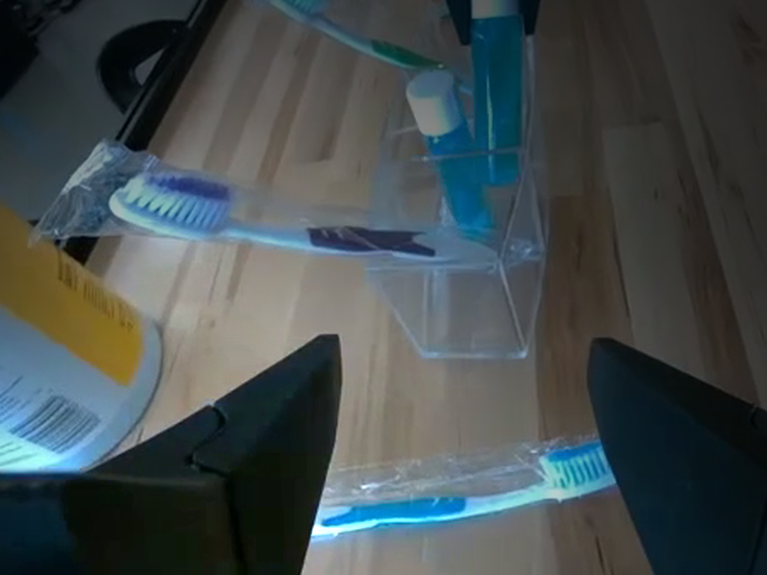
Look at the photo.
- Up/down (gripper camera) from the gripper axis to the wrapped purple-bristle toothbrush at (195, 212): up
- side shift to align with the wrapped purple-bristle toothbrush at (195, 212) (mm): left: 80
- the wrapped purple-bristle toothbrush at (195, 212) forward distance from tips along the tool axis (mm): 69
